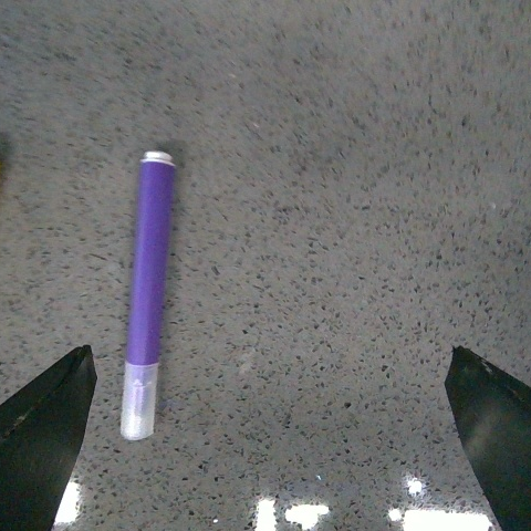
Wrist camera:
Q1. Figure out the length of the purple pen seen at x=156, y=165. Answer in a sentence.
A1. A ruler laid along the purple pen seen at x=156, y=165 would read about 13.4 cm.

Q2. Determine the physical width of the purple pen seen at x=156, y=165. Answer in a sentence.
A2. The real-world width of the purple pen seen at x=156, y=165 is close to 1.4 cm.

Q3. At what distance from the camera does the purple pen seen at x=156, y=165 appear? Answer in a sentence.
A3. The camera is separated from the purple pen seen at x=156, y=165 by 20.3 cm.

